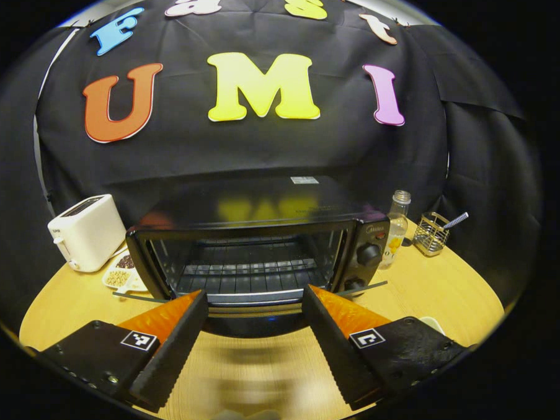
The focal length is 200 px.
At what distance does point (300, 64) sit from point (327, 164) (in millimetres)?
383

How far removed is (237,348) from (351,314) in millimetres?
206

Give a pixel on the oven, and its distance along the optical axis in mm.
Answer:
(258,249), 376 mm

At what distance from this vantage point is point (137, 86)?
1.190 feet

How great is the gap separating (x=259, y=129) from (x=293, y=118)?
4.27 inches

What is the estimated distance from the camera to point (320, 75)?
0.49 meters

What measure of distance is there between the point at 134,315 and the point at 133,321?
253 millimetres

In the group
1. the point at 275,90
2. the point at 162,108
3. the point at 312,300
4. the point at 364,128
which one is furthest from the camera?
the point at 364,128

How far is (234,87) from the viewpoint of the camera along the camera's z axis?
1.481ft

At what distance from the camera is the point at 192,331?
95 mm

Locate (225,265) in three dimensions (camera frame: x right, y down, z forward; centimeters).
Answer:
(-9.2, 10.9, 32.0)

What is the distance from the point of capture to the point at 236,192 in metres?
0.29

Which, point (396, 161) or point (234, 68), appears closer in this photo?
point (234, 68)

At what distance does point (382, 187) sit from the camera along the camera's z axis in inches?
25.72

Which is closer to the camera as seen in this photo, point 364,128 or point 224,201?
point 224,201

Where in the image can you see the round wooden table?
[445, 298]

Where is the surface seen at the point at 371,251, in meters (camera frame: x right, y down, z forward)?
(0.112, 0.057, 0.219)

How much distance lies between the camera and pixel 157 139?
436mm

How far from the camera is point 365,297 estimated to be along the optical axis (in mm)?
299
